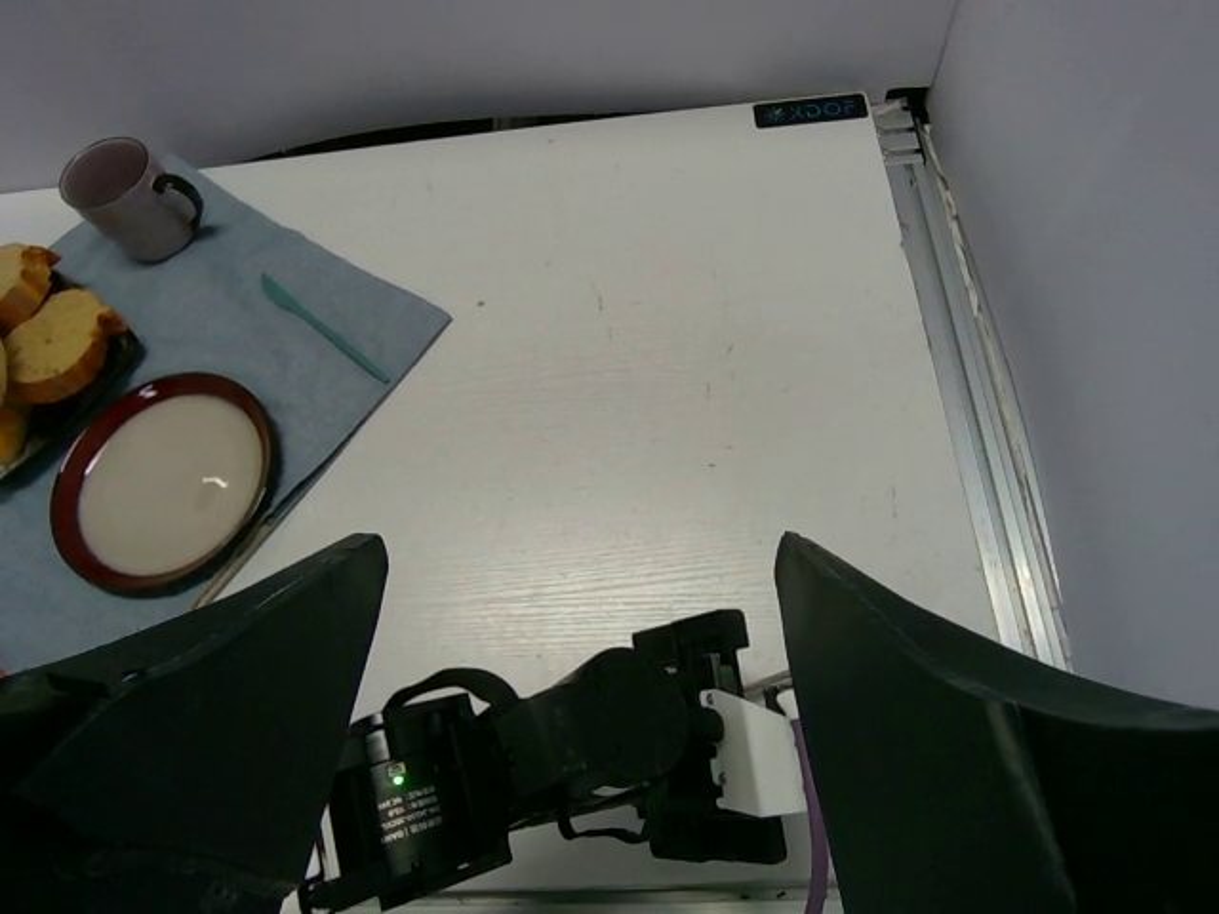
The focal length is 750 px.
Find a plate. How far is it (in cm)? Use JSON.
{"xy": [162, 484], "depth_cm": 64.6}
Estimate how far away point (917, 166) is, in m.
0.735
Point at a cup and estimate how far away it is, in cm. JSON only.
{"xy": [145, 208], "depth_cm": 70.5}
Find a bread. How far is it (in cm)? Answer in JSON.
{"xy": [58, 351], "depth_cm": 65.8}
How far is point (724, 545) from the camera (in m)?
0.577
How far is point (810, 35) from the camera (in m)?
0.698
